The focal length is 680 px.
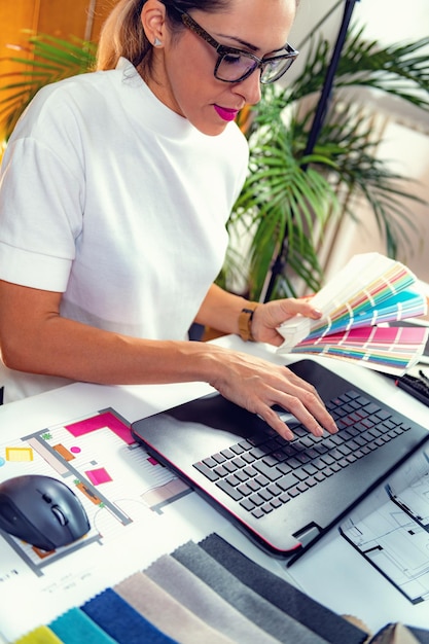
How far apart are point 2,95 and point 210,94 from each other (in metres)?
1.94

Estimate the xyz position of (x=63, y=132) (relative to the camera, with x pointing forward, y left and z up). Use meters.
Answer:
(0.97, 0.22, 0.27)

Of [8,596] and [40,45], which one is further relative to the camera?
[40,45]

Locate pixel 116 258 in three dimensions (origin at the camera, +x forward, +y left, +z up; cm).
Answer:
(106, 15, 10)

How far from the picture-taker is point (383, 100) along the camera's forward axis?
2.36 m

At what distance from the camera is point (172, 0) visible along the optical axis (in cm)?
95

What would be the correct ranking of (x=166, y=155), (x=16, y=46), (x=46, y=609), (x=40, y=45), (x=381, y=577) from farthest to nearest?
(x=16, y=46), (x=40, y=45), (x=166, y=155), (x=381, y=577), (x=46, y=609)

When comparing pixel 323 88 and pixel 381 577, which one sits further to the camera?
pixel 323 88

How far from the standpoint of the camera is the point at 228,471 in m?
0.79

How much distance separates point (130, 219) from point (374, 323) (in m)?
0.43

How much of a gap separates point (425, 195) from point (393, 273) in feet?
4.29

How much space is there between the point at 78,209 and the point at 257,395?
0.39 meters

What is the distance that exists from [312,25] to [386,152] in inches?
27.4

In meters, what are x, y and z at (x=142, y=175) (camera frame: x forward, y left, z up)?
(1.09, 0.12, 0.24)

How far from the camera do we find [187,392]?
990 mm

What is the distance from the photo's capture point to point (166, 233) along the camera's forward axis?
1.14 meters

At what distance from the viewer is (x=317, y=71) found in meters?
2.05

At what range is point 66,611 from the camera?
60 centimetres

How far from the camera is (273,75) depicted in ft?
3.37

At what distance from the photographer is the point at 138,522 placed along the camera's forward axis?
72 cm

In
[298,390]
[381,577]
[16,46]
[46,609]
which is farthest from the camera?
[16,46]

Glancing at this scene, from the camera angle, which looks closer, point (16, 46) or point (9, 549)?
point (9, 549)

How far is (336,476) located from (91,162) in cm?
57
